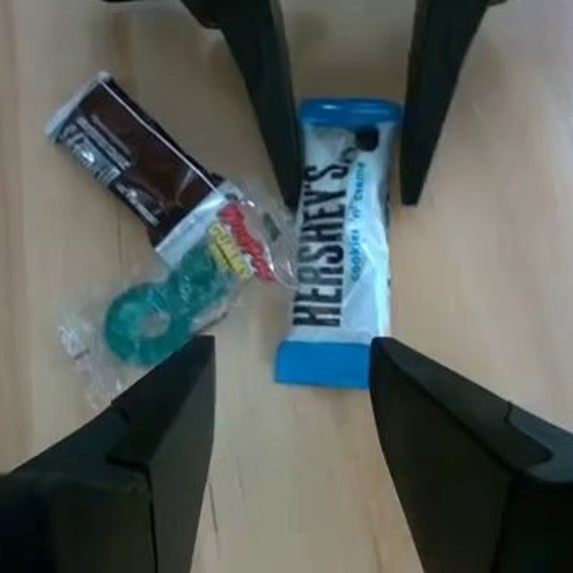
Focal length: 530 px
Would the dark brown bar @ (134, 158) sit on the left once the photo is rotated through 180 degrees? No.
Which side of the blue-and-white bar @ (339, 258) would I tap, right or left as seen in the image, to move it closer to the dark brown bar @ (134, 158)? Right.
